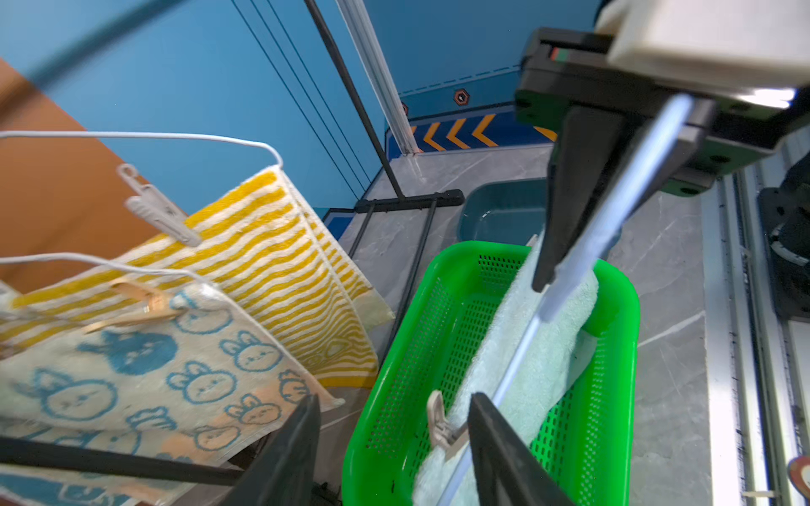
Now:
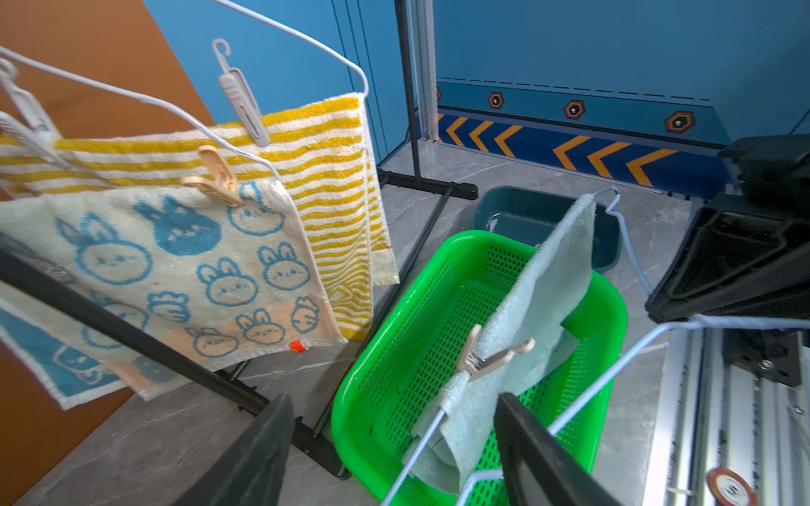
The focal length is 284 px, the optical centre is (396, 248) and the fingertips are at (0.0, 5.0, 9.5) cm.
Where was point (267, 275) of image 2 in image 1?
[239, 363]
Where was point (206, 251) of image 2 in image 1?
[168, 361]
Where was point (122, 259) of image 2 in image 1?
[84, 397]
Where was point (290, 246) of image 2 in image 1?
[249, 333]
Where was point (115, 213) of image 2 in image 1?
[63, 359]
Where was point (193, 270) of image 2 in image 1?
[162, 382]
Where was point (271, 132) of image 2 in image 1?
[199, 231]
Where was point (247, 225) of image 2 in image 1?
[198, 327]
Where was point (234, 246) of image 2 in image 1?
[194, 349]
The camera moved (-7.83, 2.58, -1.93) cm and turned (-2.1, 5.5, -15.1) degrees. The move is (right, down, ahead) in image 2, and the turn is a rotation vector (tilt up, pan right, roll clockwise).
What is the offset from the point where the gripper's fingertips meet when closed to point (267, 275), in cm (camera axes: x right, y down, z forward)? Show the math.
Match in image 1: (239, 363)
Lens distortion: small
With the camera's turn undone = (239, 363) rotated by (2.1, -5.5, 15.1) degrees = (178, 308)
Parallax in x = 178 - 267 = -89 px
Pixels from centre = 178 - 396 = -218 px
Depth = (focal length * move right - pixels from centre * move ahead) / parallax = (284 * (-7.83) - (-218) * (-1.93)) / (-89) = (-2223.72 - 420.74) / (-89) = -2644.46 / (-89) = 29.7 cm
Right of the camera ~ -13.5 cm
Down from the camera ~ 2.6 cm
From the fingertips = (right, down, depth) - fingertips = (-13.5, 2.6, 29.7) - (0.0, 5.0, 9.5) = (-13.5, -2.4, 20.2) cm
Is that point where the fingertips would close? no
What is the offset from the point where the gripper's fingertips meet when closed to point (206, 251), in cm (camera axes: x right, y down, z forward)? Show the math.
Match in image 1: (168, 361)
Lens distortion: small
With the camera's turn undone = (168, 361) rotated by (2.1, -5.5, 15.1) degrees = (99, 287)
Parallax in x = 99 - 206 = -107 px
Pixels from centre = 99 - 396 = -297 px
Depth = (focal length * move right - pixels from centre * move ahead) / parallax = (284 * (-7.83) - (-297) * (-1.93)) / (-107) = (-2223.72 - 573.21) / (-107) = -2796.93 / (-107) = 26.1 cm
Right of the camera = (x - centre x) * depth / focal length = (206 - 396) * 26.1 / 284 = -17.5 cm
Down from the camera = (y - centre y) * depth / focal length = (251 - 248) * 26.1 / 284 = 0.3 cm
From the fingertips = (right, down, depth) - fingertips = (-17.5, 0.3, 26.1) - (0.0, 5.0, 9.5) = (-17.5, -4.7, 16.6) cm
Is that point where the fingertips would close? no
